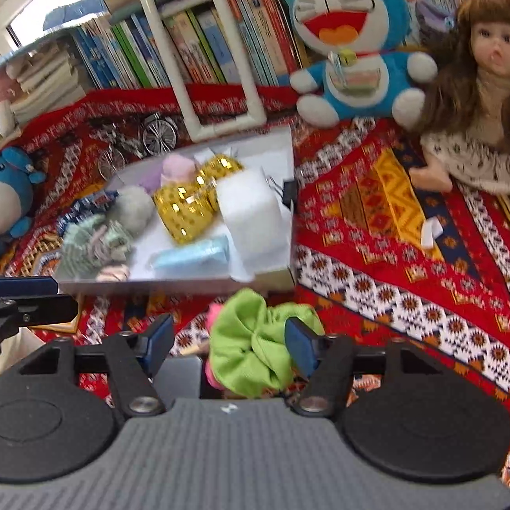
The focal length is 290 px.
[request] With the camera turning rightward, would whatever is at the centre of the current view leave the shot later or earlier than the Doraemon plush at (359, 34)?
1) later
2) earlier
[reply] 2)
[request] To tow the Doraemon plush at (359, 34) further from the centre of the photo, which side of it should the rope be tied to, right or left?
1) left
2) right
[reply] 2)
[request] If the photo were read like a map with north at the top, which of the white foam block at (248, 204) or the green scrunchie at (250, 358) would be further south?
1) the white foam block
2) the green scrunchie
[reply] 2)
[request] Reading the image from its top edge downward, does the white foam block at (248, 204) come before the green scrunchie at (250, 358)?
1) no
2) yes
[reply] 2)
